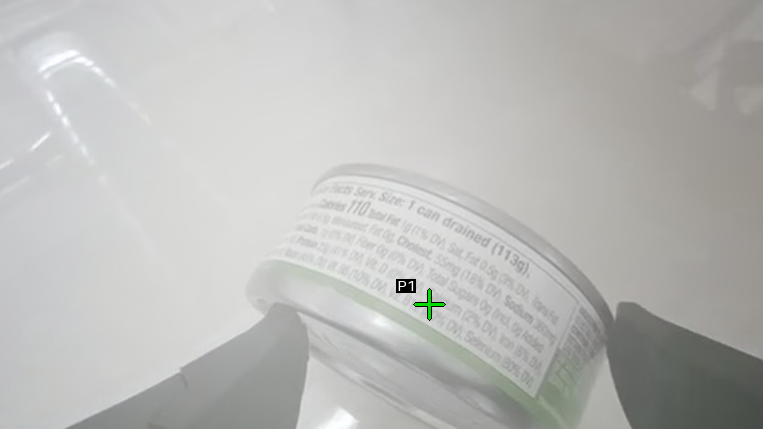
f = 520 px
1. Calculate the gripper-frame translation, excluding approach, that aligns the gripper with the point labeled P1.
Left by 0.7 cm, up by 1.5 cm.
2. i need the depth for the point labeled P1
Roughly 8.9 cm.
